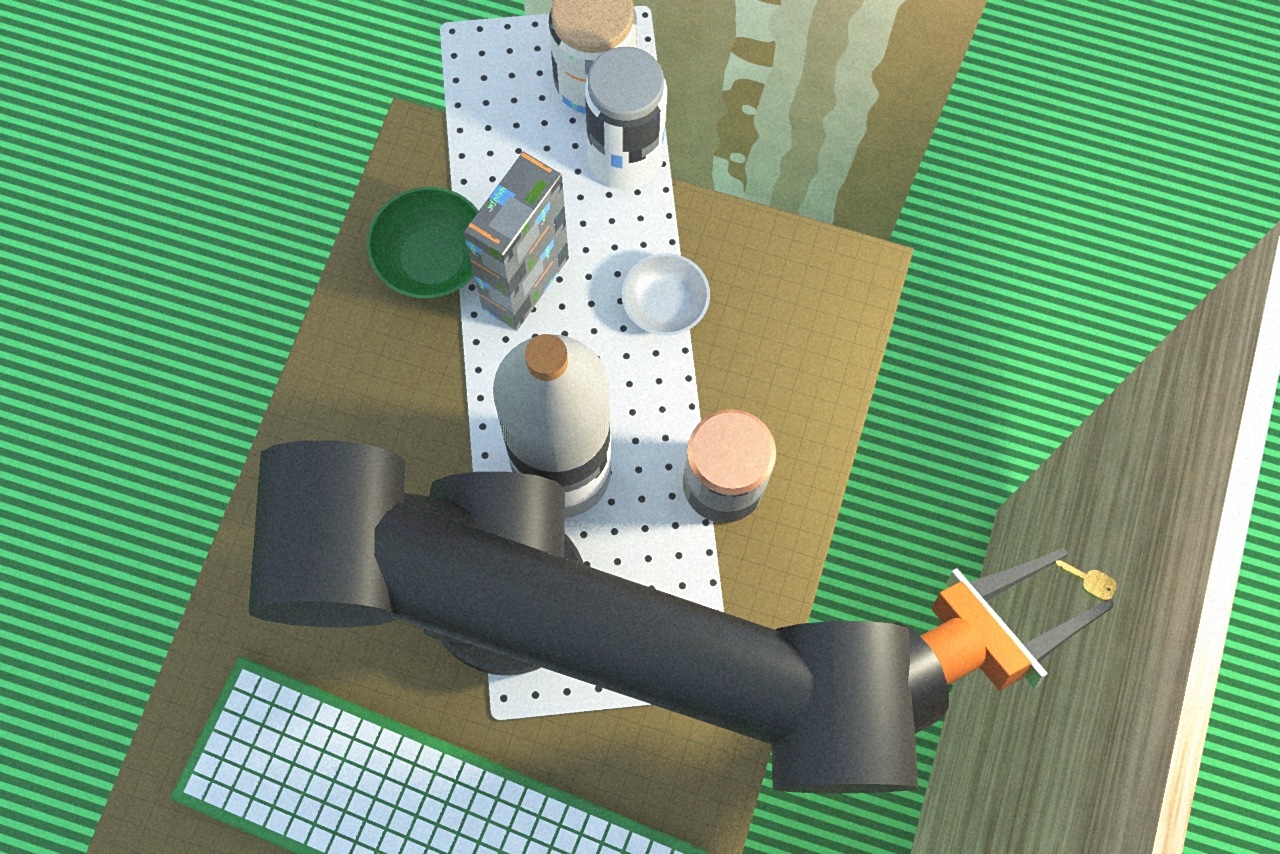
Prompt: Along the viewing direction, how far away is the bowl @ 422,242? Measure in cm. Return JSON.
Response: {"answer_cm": 144}

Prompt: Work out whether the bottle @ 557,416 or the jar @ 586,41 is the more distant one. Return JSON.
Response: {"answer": "jar"}

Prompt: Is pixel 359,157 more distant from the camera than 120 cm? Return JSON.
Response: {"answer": true}

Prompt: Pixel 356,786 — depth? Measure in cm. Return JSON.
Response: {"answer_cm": 128}

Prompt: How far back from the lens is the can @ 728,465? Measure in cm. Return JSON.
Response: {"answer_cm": 126}

